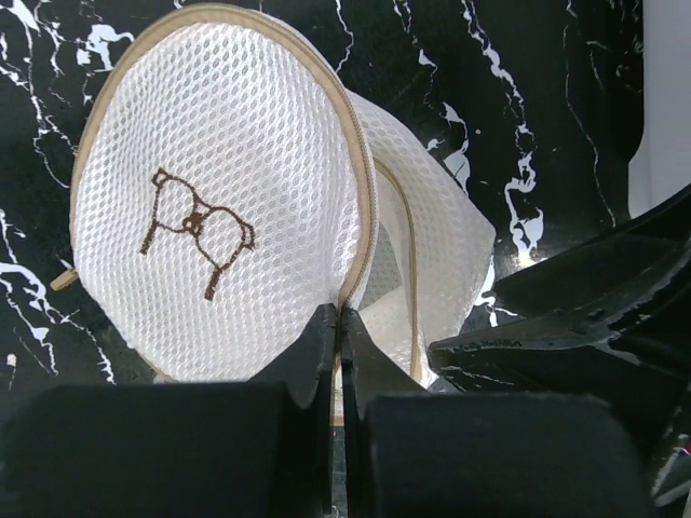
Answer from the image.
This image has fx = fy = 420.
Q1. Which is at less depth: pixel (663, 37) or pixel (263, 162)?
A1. Pixel (263, 162)

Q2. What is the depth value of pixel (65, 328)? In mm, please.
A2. Approx. 225 millimeters

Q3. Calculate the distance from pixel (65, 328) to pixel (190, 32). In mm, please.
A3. Approx. 169 millimeters

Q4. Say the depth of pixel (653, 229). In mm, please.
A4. Approx. 137 millimeters

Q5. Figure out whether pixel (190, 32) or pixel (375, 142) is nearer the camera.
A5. Pixel (190, 32)

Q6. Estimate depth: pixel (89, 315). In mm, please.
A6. Approx. 226 millimeters

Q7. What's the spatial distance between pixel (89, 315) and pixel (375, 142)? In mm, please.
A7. Approx. 177 millimeters

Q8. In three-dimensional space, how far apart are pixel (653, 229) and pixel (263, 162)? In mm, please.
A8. Approx. 134 millimeters

